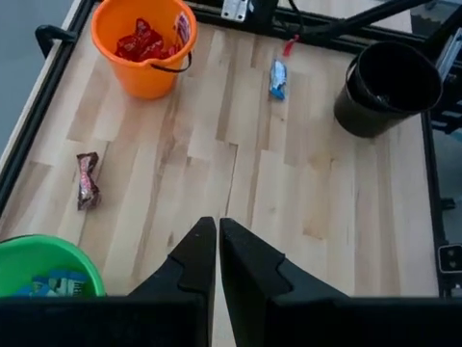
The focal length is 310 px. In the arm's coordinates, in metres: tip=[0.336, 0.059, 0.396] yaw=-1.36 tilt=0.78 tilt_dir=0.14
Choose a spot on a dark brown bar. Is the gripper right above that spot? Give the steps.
Dark brown bar: pixel (87, 180)
Spot straight below the gripper: (180, 297)
Offset right in the picture ≈ -0.153 m
Offset up in the picture ≈ 0.174 m
Picture right, in the arm's axes = (cos(yaw), sin(yaw)) = (cos(-1.36), sin(-1.36)) = (0.209, -0.978)
Picture up, in the arm's axes = (-sin(yaw), cos(yaw)) = (0.978, 0.209)
Move = offset right · picture right + offset up · picture up = -0.153 · (0.209, -0.978) + 0.174 · (0.978, 0.209) = (0.138, 0.186) m
Target = tip + move = (0.336, 0.059) + (0.138, 0.186) = (0.474, 0.245) m
Length of the move = √(0.138² + 0.186²) = 0.232 m
Lined up (within 0.02 m)? 0.232 ≥ 0.02, so no
